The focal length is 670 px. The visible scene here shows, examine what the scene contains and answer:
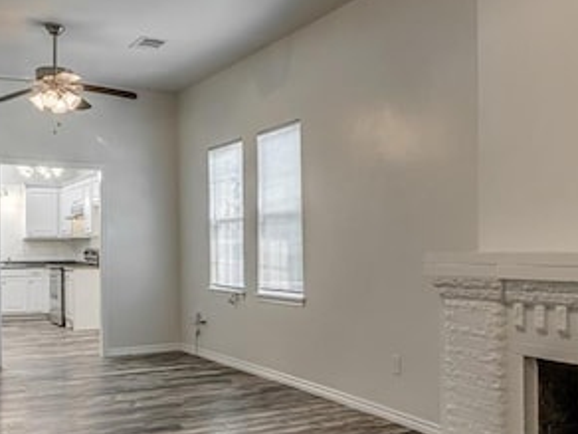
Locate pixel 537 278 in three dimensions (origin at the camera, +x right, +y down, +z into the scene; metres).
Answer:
(1.08, 0.28, 3.00)

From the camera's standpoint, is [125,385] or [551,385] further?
[125,385]

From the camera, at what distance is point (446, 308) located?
11.5ft

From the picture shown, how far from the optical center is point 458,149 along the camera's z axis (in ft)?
13.1

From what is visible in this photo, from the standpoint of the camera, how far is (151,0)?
4756 millimetres

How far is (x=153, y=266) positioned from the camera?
24.3 feet

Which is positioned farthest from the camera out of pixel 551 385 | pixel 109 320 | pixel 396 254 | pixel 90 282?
pixel 90 282

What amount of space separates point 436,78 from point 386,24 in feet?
2.12

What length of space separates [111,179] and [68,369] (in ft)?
6.89

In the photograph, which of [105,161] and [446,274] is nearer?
[446,274]

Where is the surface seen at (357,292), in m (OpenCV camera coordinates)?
(0.48, 0.54, 4.80)

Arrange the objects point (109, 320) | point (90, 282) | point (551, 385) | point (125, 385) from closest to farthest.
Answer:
1. point (551, 385)
2. point (125, 385)
3. point (109, 320)
4. point (90, 282)

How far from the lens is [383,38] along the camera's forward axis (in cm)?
461

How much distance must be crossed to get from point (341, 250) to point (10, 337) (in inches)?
231

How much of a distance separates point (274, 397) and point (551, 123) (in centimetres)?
298

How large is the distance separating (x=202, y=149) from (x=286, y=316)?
2.30 m

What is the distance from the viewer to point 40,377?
5965 mm

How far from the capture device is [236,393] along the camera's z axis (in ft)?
17.4

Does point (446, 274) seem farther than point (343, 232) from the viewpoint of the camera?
No

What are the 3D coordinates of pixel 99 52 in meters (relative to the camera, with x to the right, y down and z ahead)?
(-1.68, -1.44, 5.97)

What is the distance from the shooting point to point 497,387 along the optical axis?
3197 millimetres

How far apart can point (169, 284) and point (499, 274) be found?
4.95 metres

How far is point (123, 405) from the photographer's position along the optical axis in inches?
192
